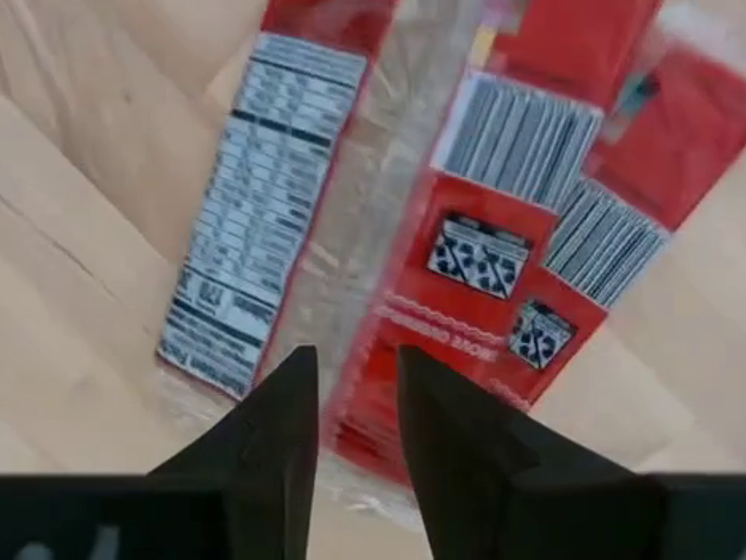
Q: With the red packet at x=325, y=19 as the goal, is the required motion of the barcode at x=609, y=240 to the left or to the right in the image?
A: left
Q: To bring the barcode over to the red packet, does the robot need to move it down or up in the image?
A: up
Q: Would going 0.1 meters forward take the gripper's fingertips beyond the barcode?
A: Yes
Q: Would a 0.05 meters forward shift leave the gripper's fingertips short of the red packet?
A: Yes
